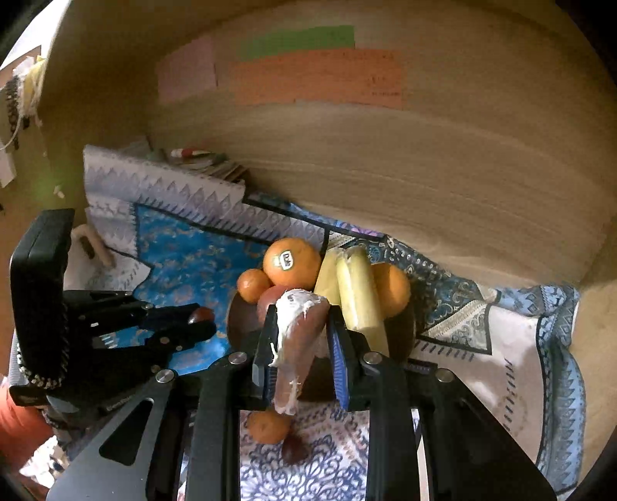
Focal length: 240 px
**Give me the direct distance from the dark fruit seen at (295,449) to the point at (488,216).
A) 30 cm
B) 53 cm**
A) 30 cm

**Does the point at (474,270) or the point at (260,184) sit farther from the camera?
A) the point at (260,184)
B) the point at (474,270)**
A) the point at (260,184)

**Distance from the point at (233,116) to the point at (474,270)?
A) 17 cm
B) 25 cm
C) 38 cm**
C) 38 cm

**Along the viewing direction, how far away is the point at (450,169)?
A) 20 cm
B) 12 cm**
A) 20 cm

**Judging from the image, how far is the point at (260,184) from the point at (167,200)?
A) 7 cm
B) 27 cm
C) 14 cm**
C) 14 cm

